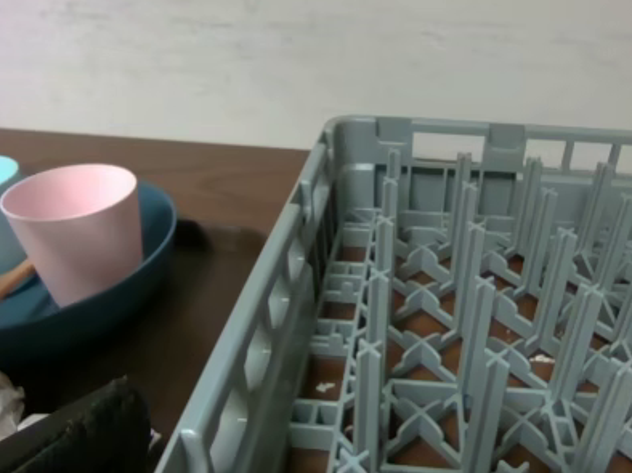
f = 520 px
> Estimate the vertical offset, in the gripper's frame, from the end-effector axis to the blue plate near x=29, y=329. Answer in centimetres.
9.6 cm down
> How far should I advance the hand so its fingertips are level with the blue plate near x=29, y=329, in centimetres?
16.1 cm
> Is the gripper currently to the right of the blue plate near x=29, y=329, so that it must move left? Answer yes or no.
yes
